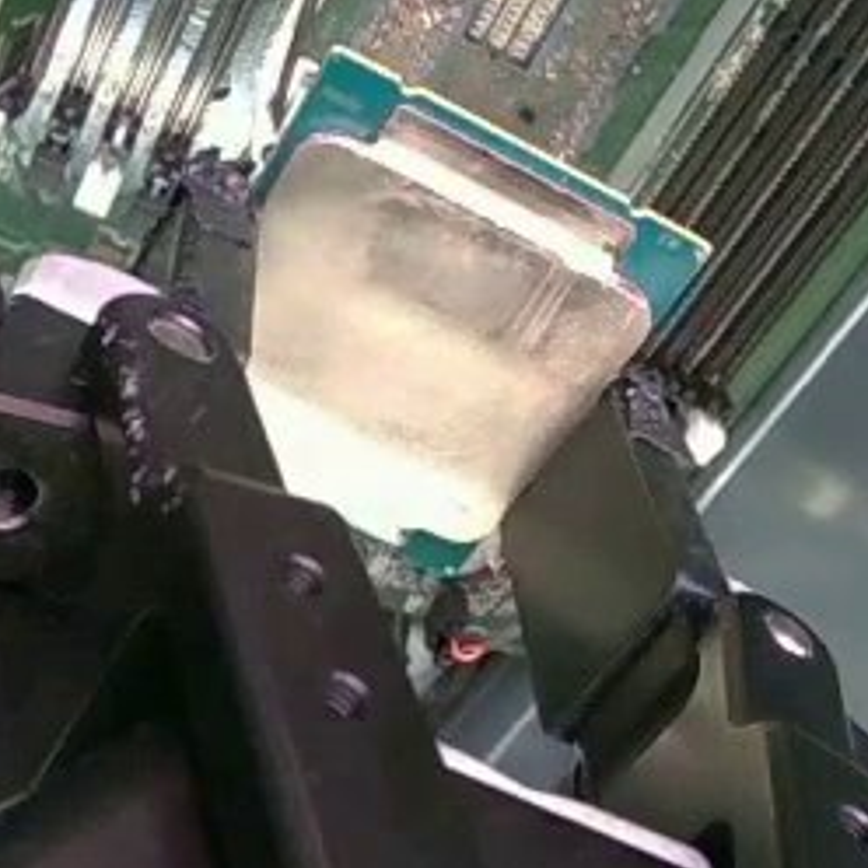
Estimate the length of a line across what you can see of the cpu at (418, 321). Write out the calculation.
True size ≈ 4.0 cm
Opposite edges: (261, 234), (583, 412)
Size in pixels = √((583 - 261)² + (412 - 234)²) = 368 px
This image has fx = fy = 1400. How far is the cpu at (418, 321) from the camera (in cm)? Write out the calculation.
Depth = focal length · true size / size in pixels = 1400 · 4.0 / 368 = 15.2 cm
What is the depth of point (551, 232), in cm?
14.0
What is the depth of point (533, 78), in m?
0.260
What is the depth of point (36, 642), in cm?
10.6
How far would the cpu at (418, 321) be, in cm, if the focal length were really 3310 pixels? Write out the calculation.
Depth = focal length · true size / size in pixels = 3310 · 4.0 / 368 = 36.0 cm
